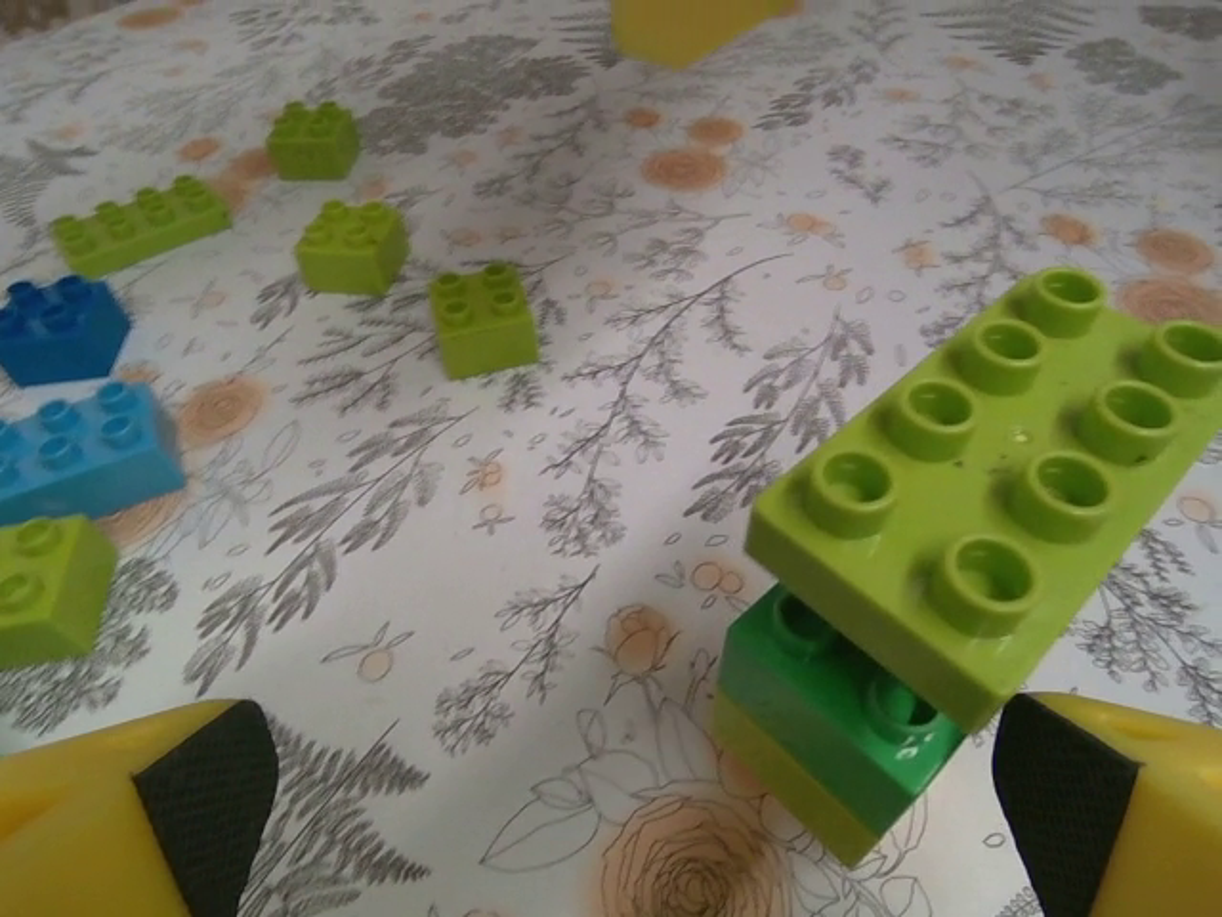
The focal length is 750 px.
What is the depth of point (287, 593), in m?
0.20
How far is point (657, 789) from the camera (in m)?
0.16
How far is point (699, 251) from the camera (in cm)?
29.7
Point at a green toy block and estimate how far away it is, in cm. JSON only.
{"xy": [967, 574], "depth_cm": 7.5}
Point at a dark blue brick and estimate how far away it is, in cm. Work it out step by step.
Location: (58, 329)
Edges: (64, 277), (64, 381)
Size in the image = 381 - 277 = 104 px
Actual size ≈ 3.8 cm
Distance from the camera = focal length * actual size / size in the image = 750 * 3.8 / 104 = 27.4 cm
